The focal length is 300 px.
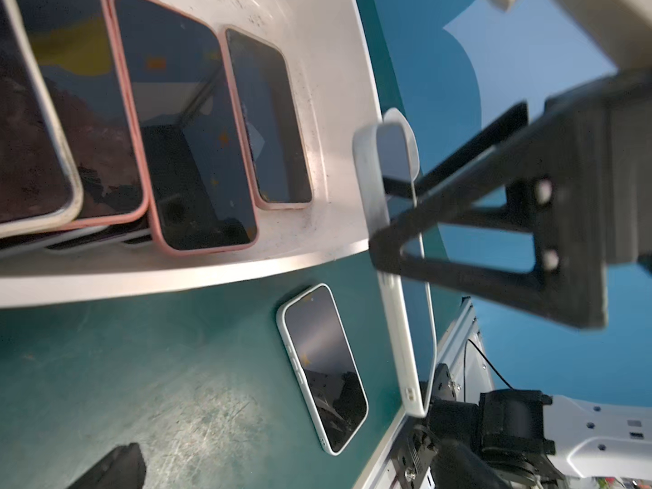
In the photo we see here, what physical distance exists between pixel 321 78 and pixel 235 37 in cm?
9.7

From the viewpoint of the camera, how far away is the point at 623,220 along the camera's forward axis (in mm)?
99

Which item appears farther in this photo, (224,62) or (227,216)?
(224,62)

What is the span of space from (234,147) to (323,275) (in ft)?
0.52

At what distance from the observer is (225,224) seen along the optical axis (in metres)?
0.20

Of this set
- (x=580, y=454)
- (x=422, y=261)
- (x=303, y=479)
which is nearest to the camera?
(x=422, y=261)

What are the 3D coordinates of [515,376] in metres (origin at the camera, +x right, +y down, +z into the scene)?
(0.385, 0.258, 0.656)

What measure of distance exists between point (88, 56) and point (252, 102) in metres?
0.14

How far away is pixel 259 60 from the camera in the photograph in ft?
0.95

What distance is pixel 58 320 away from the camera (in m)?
0.15

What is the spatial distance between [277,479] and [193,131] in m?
0.25

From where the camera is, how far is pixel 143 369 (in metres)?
0.17

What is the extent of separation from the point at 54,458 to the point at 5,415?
0.104ft

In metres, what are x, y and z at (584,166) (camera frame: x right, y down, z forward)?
(0.070, -0.019, 0.095)

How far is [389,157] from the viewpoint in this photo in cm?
14.8

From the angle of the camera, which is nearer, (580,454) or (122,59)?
(122,59)

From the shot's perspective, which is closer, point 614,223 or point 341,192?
point 614,223

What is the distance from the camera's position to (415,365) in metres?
0.16

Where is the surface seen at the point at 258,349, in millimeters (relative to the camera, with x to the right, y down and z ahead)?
(-57, 82, 242)

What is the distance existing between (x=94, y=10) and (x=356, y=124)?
224 mm

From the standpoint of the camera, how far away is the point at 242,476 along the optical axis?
20.8 centimetres

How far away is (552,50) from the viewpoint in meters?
0.51

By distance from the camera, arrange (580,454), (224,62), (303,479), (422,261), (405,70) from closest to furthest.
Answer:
1. (422,261)
2. (224,62)
3. (303,479)
4. (580,454)
5. (405,70)
